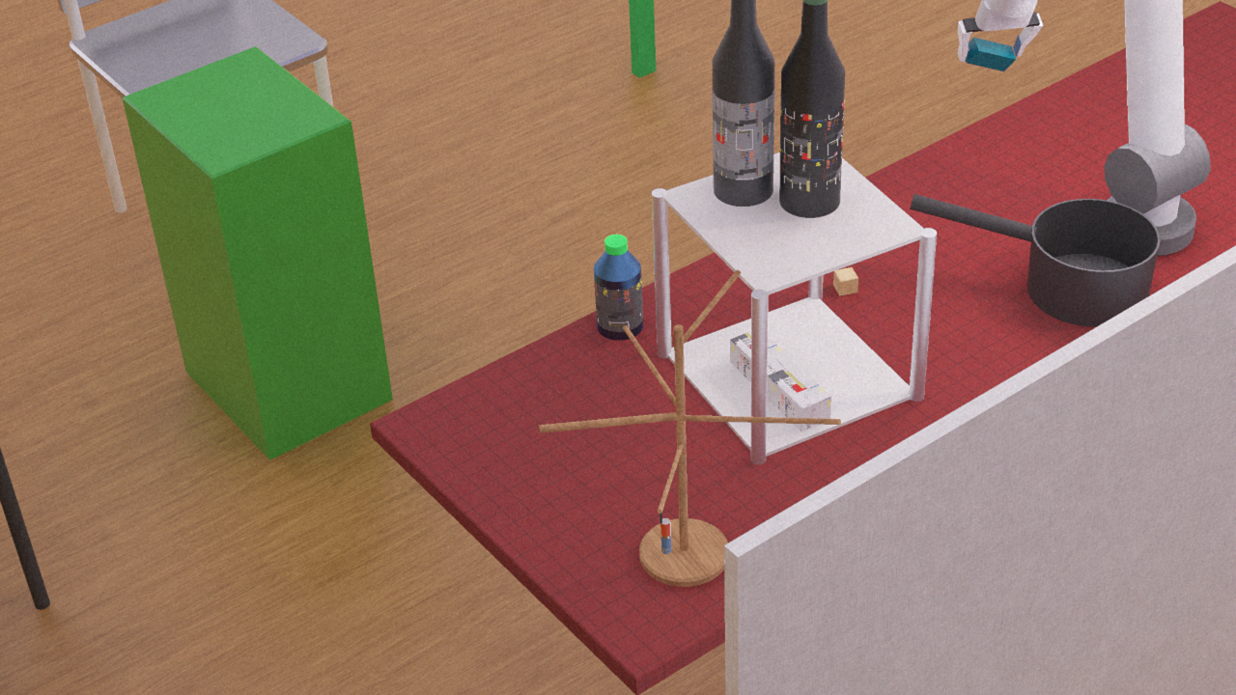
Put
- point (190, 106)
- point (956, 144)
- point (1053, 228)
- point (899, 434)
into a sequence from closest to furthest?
point (899, 434), point (1053, 228), point (956, 144), point (190, 106)

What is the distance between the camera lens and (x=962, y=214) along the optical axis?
2.662m

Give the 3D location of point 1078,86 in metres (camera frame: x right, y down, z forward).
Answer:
(0.735, -0.417, 3.109)

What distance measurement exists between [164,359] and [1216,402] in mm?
2457

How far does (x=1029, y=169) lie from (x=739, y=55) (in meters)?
0.791

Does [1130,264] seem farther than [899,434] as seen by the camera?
Yes

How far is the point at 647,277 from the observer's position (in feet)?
13.996

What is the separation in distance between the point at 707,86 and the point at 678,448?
2.789 metres

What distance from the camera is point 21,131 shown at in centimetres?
483.8

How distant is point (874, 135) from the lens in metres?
4.669

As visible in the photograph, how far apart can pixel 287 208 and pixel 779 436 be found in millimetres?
1400

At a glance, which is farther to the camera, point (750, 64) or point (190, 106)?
point (190, 106)

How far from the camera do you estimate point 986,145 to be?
2988 millimetres

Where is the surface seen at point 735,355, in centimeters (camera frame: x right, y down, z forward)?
(15.5, 1.1, 257.6)

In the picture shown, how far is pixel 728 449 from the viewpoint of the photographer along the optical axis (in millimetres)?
2472

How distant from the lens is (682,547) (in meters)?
2.312

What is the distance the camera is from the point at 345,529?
12.099 feet
